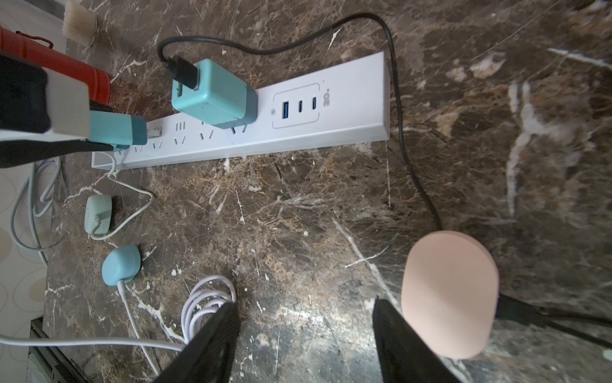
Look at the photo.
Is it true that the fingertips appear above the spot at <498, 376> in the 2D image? Yes.
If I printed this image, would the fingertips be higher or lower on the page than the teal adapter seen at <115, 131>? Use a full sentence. In the image, the fingertips appear lower than the teal adapter seen at <115, 131>.
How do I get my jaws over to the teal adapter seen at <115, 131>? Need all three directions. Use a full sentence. 178 millimetres left, 45 millimetres up and 136 millimetres forward to get there.
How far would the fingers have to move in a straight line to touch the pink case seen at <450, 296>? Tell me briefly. I'd put it at 74 millimetres.
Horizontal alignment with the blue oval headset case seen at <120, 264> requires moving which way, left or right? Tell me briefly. Left!
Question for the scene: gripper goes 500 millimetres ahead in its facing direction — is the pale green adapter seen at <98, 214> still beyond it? no
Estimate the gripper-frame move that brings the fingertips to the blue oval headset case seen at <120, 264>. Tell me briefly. Go 246 millimetres left, 119 millimetres down and 147 millimetres forward.
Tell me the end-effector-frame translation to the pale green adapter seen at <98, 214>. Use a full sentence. Move the gripper 322 millimetres left, 90 millimetres down and 214 millimetres forward.
